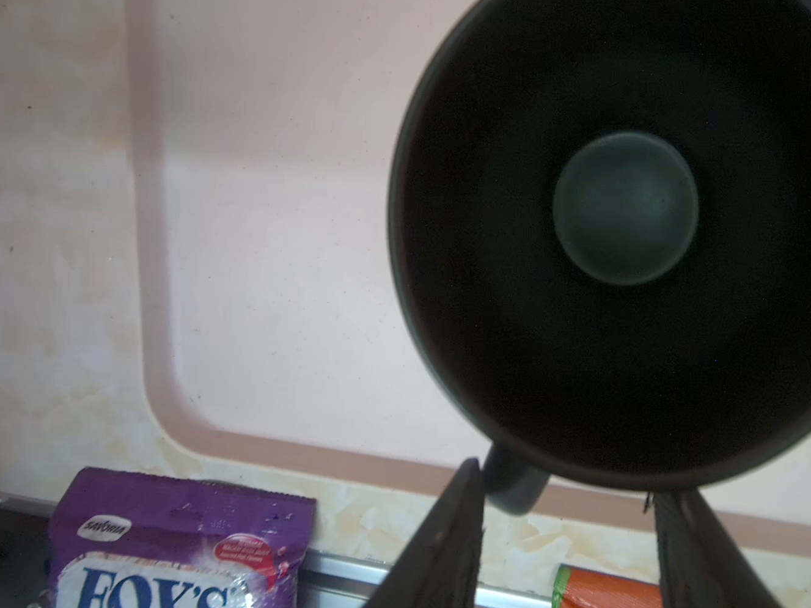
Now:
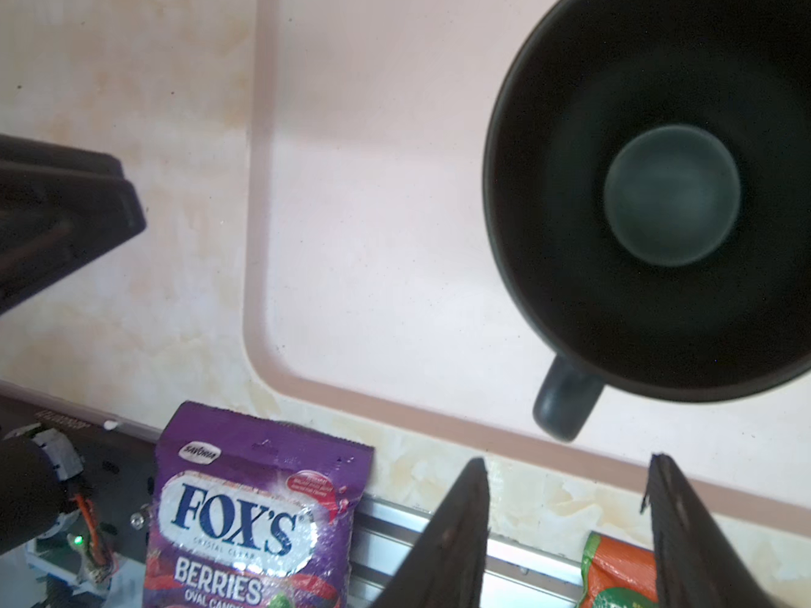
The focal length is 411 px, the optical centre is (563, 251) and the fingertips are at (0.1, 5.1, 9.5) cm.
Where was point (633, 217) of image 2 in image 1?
[586, 234]
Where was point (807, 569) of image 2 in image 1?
[780, 578]
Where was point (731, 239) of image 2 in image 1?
[692, 253]
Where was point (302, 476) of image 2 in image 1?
[233, 541]
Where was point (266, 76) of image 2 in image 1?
[145, 84]
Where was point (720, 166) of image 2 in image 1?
[677, 175]
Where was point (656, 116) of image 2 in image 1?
[605, 123]
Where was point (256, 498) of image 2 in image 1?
[178, 575]
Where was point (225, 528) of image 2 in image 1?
out of view
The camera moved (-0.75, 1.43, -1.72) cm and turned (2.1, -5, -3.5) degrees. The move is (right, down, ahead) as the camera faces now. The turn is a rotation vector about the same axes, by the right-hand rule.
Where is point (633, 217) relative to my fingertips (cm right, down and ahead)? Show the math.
In image 1: (586, 234)
Lens distortion: small
Corrected for the turn = (586, 234) rotated by (-2.1, 5, 3.5) degrees = (623, 252)
Disparity in y = 252 - 217 = 35 px
Pixels from centre = 252 - 251 = 1 px
Depth = (focal length × move down - pixels from centre × move ahead) / disparity = (411 × 1.43 - 1 × (-1.72)) / 35 = (587.73 - (-1.72)) / 35 = 589.45 / 35 = 16.8 cm
Right of the camera = (x - centre x) × depth / focal length = (633 - 563) × 16.8 / 411 = 2.9 cm
Down from the camera = (y - centre y) × depth / focal length = (217 - 251) × 16.8 / 411 = -1.4 cm
From the fingertips = (right, down, depth) - fingertips = (2.9, -1.4, 16.8) - (0.1, 5.1, 9.5) = (2.8, -6.5, 7.3) cm
Between the fingers? no
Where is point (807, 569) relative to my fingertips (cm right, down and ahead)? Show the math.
In image 1: (780, 578)
Lens distortion: small
Corrected for the turn = (780, 578) rotated by (-2.1, 5, 3.5) degrees = (813, 636)
Disparity in y = 636 - 569 = 67 px
Pixels from centre = 636 - 251 = 385 px
Depth = (focal length × move down - pixels from centre × move ahead) / disparity = (411 × 1.43 - 385 × (-1.72)) / 67 = (587.73 - (-662.2)) / 67 = 1249.93 / 67 = 18.7 cm
Right of the camera ≈ 11.1 cm
Down from the camera ≈ 13.5 cm
From the fingertips = (right, down, depth) - fingertips = (11.1, 13.5, 18.7) - (0.1, 5.1, 9.5) = (11.0, 8.4, 9.2) cm
Between the fingers? no
